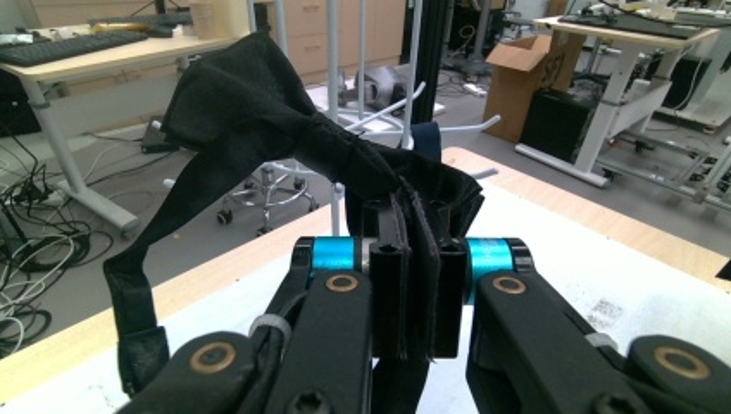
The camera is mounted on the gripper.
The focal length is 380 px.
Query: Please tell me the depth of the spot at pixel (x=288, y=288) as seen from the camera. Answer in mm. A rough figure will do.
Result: 76 mm
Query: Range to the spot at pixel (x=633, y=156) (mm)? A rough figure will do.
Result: 2111 mm
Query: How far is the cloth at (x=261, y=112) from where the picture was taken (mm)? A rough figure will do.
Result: 100 mm
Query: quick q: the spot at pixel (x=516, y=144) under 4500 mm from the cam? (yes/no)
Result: yes
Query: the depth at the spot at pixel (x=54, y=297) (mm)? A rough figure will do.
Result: 1202 mm
